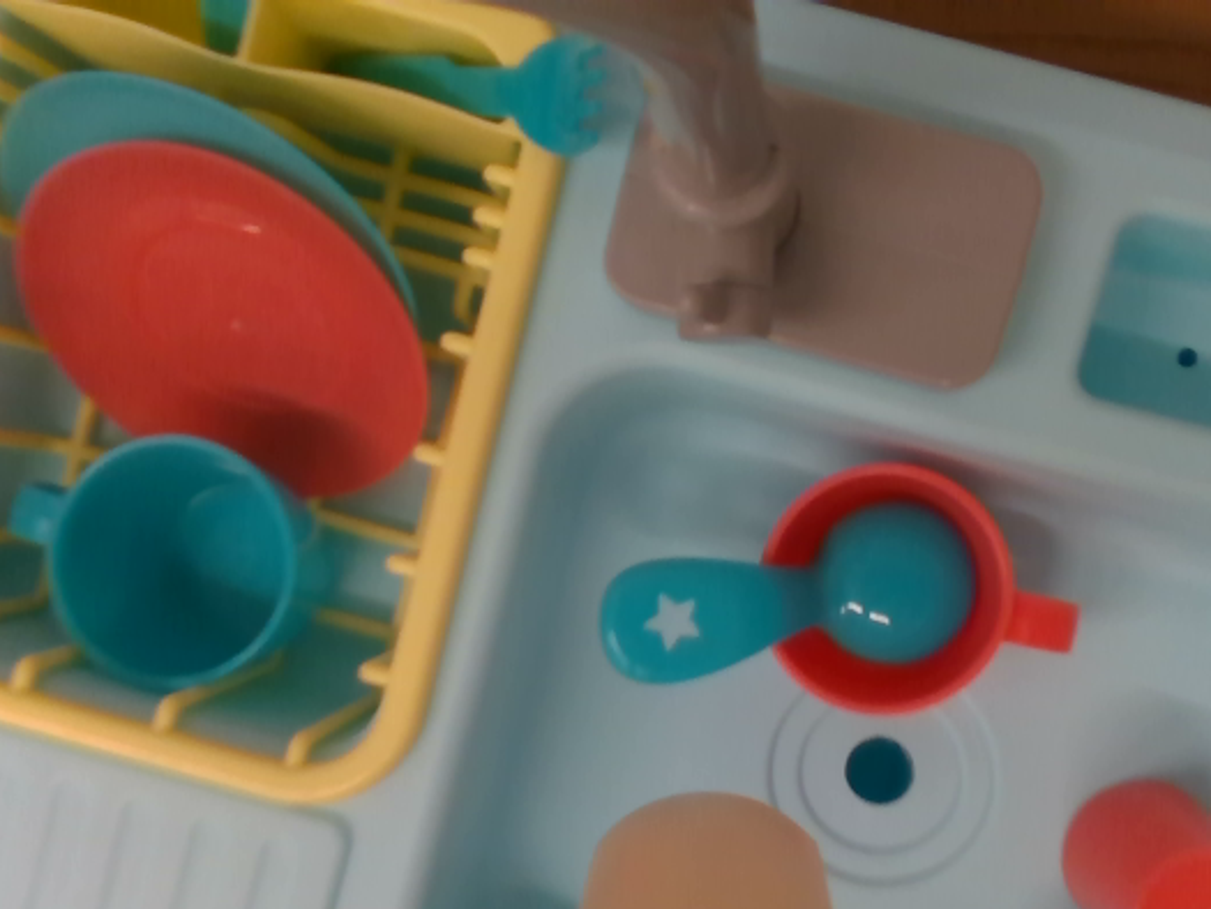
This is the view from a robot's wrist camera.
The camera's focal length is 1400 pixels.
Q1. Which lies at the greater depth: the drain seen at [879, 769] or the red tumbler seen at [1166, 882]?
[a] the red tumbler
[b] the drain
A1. [b]

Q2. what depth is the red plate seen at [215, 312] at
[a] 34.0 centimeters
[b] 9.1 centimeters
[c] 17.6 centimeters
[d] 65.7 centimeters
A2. [a]

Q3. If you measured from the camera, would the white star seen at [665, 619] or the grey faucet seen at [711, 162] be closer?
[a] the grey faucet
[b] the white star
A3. [a]

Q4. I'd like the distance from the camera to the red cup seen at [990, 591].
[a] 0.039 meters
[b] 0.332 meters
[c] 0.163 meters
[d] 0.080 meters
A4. [b]

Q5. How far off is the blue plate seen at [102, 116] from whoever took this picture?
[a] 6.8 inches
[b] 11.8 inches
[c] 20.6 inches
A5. [b]

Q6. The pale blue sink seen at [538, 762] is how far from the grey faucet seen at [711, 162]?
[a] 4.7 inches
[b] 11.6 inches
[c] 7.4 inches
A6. [c]

